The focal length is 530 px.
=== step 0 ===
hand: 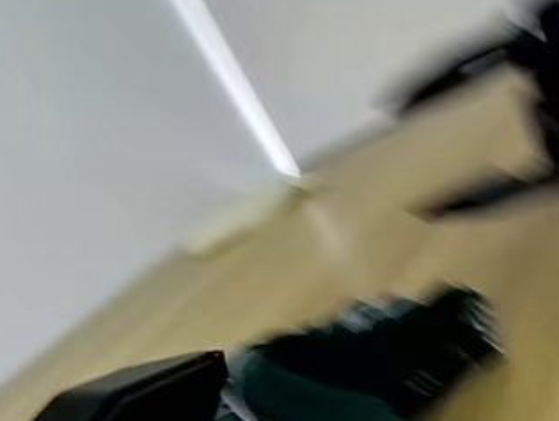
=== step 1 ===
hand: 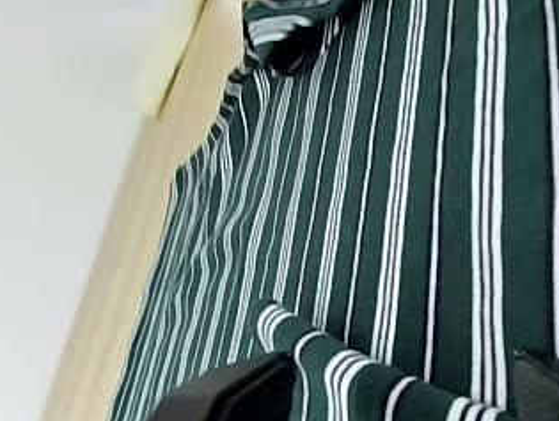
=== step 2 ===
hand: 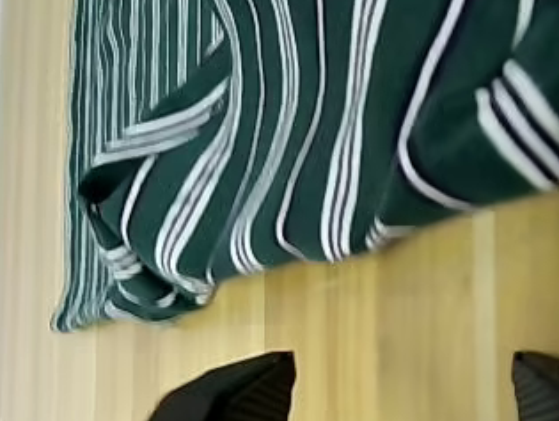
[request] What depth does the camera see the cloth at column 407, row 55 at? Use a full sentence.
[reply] The depth of the cloth at column 407, row 55 is 0.116 metres.
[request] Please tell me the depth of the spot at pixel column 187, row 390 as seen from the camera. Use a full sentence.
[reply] Relative to the camera, the spot at pixel column 187, row 390 sits at a depth of 0.078 metres.
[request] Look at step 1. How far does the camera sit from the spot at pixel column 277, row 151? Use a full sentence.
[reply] The spot at pixel column 277, row 151 appears at a camera distance of 0.320 metres.
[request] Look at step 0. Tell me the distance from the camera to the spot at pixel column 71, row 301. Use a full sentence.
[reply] Looking through the camera, the spot at pixel column 71, row 301 is about 0.797 metres away.
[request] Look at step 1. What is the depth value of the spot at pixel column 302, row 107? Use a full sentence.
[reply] Measured from the camera, the spot at pixel column 302, row 107 is 0.307 metres away.
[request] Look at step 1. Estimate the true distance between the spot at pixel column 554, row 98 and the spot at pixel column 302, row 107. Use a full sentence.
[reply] As the crow flies, the spot at pixel column 554, row 98 to the spot at pixel column 302, row 107 is 0.184 metres.
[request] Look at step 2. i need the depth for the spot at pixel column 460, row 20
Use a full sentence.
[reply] The spot at pixel column 460, row 20 sits 0.109 metres from the camera.
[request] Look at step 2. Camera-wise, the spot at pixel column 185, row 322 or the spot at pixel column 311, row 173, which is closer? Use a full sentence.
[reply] When the spot at pixel column 185, row 322 and the spot at pixel column 311, row 173 are compared by distance to the camera, the closer is the spot at pixel column 311, row 173.
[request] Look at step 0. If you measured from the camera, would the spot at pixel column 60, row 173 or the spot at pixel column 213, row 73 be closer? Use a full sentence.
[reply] Comparing the spot at pixel column 60, row 173 with the spot at pixel column 213, row 73, the nearer to the camera is the spot at pixel column 60, row 173.
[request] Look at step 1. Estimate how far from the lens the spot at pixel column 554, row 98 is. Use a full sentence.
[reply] The spot at pixel column 554, row 98 lies at roughly 0.134 metres from the camera.
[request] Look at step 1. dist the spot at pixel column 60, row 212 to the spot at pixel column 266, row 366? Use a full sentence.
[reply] The spot at pixel column 60, row 212 and the spot at pixel column 266, row 366 are 0.759 metres apart.
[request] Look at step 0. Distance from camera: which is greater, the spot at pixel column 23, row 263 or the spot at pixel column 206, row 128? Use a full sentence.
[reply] Checking the spot at pixel column 23, row 263 against the spot at pixel column 206, row 128, the farther from the camera turns out to be the spot at pixel column 206, row 128.
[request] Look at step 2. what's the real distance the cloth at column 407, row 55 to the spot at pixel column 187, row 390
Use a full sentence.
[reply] Taking depth into account, the cloth at column 407, row 55 and the spot at pixel column 187, row 390 are 0.080 metres apart.
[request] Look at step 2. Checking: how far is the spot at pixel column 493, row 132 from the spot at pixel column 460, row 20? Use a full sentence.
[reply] From the spot at pixel column 493, row 132 to the spot at pixel column 460, row 20 it is 0.031 metres.
